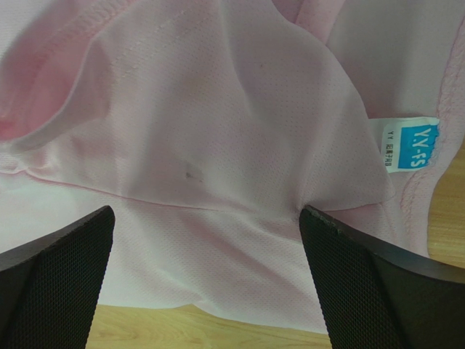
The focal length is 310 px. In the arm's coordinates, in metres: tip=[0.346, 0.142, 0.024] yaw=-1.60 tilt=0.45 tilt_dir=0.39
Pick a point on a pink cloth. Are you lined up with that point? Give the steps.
Pink cloth: at (178, 110)
Going straight down, the gripper lands at: (211, 200)
Gap right in the picture ≈ -0.015 m
Gap up in the picture ≈ 0.044 m
Picture right, in the arm's axes = (cos(yaw), sin(yaw)) = (cos(-1.60), sin(-1.60)) = (-0.029, -1.000)
Picture up, in the arm's axes = (-sin(yaw), cos(yaw)) = (1.000, -0.029)
Move = gap right · picture right + gap up · picture up = -0.015 · (-0.029, -1.000) + 0.044 · (1.000, -0.029) = (0.044, 0.014) m
Target = tip + move = (0.346, 0.142) + (0.044, 0.014) = (0.390, 0.156) m
Length of the move = √(0.044² + 0.014²) = 0.046 m
Lined up (within 0.02 m)? 0.046 ≥ 0.02, so no
